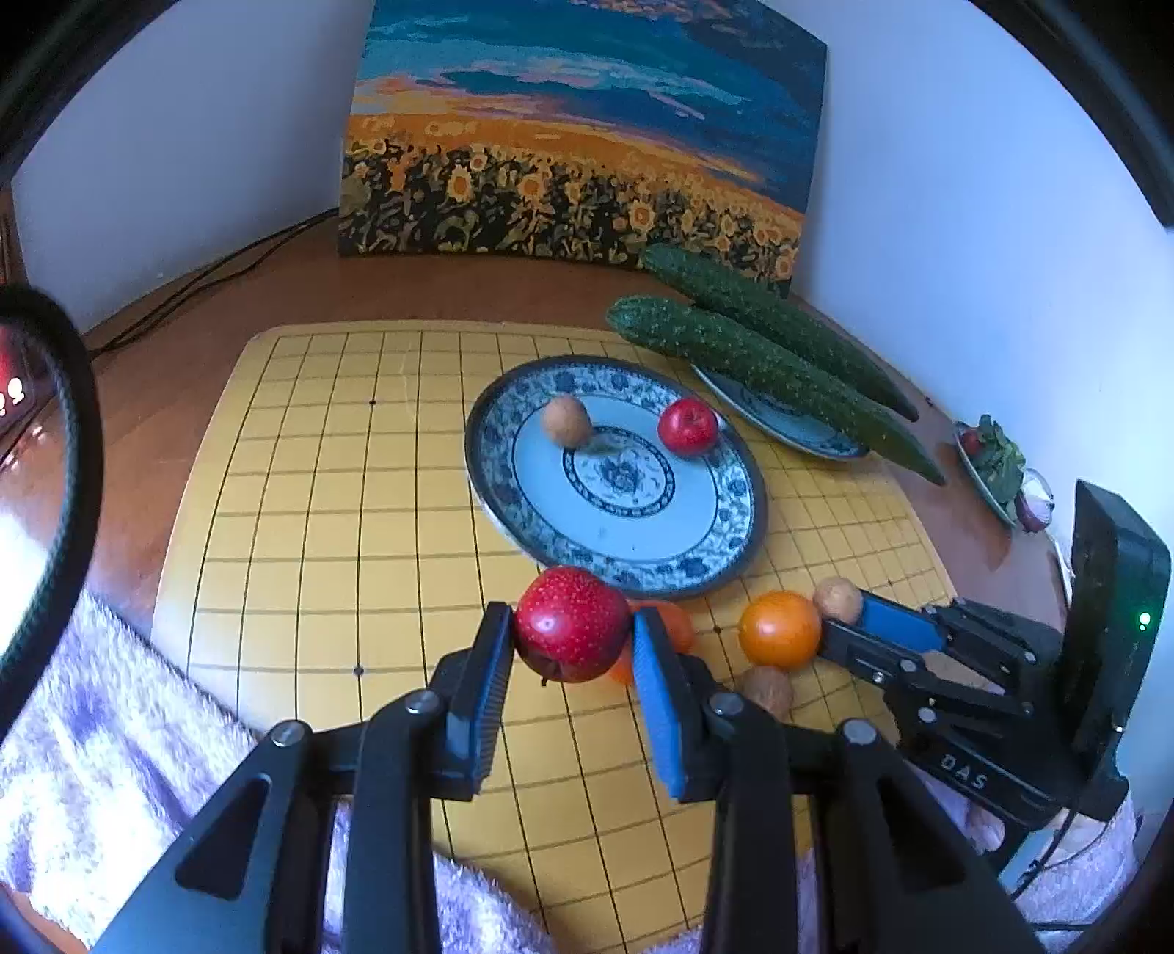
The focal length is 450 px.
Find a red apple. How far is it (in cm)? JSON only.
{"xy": [572, 624], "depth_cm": 10.7}
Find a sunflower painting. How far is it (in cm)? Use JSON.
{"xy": [580, 130], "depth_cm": 30.0}
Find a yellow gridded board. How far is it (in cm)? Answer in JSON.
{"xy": [332, 555], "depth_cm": 15.8}
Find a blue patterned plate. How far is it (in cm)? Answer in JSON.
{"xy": [654, 521], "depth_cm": 20.1}
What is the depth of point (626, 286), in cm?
37.0
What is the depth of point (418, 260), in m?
0.324
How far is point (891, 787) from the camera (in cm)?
4.9
